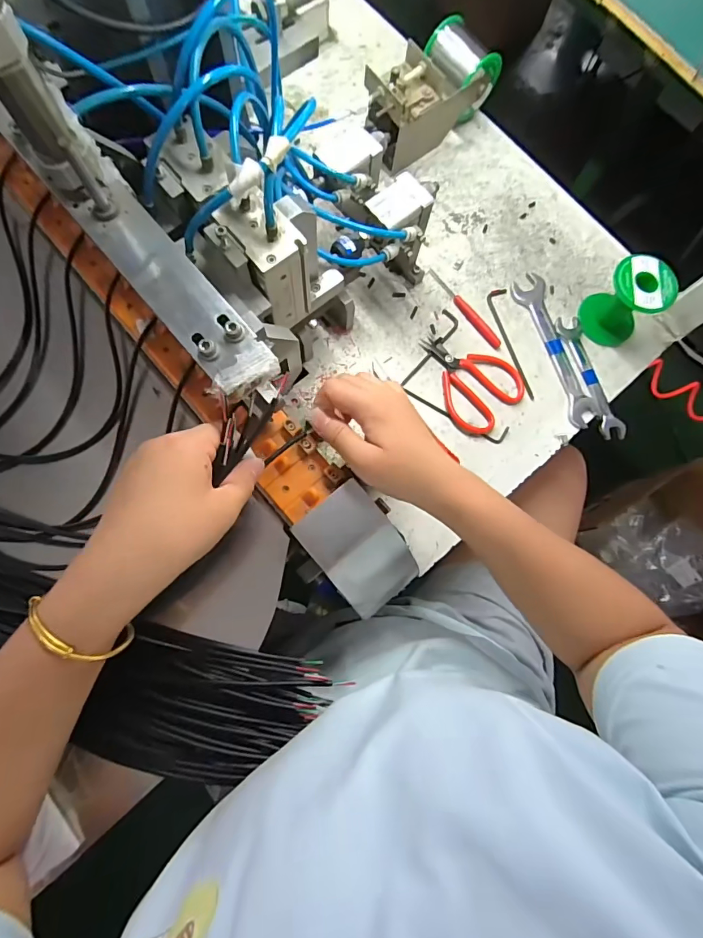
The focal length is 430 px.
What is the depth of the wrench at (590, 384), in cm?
51.1
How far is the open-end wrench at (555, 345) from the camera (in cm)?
51.4
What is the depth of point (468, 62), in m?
0.508
